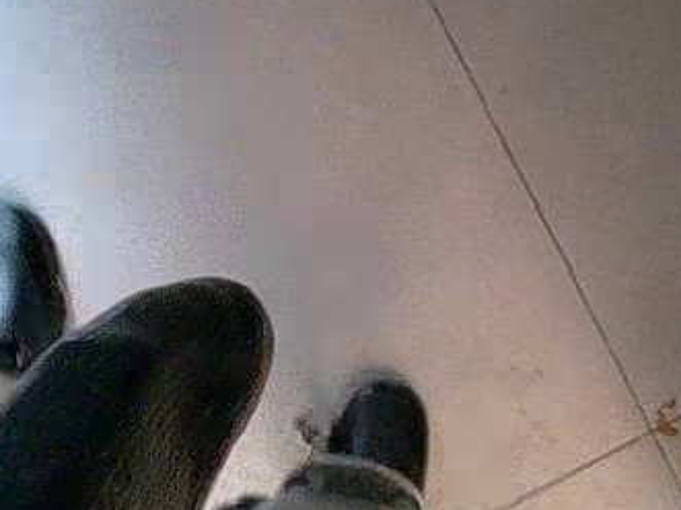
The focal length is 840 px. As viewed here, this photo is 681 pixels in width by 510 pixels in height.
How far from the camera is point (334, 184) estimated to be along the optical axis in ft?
2.09

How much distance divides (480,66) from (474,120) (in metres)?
0.04

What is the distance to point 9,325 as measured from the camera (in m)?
0.65

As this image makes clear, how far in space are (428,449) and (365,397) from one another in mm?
69

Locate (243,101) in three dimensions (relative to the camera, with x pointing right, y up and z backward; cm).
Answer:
(-7.2, 11.7, -64.4)

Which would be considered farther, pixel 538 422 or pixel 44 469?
pixel 538 422

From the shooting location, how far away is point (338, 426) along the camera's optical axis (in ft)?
2.09

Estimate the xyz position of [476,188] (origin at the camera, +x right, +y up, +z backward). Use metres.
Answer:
(0.105, 0.051, -0.626)

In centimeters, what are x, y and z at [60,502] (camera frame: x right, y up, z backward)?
(-2.0, -1.8, -6.5)

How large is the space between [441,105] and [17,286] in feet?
1.13

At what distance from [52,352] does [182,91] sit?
59.3 centimetres

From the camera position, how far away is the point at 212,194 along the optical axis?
651 mm

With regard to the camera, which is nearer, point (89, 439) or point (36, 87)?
point (89, 439)

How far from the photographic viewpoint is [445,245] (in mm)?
631

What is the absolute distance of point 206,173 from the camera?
25.61 inches

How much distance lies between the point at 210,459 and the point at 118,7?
0.62 metres

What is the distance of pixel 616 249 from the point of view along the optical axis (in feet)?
2.04

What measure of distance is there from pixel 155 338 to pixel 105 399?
0.033 feet

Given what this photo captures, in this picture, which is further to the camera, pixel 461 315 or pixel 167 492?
pixel 461 315

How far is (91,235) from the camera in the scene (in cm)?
66.6

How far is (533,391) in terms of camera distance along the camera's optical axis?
636mm
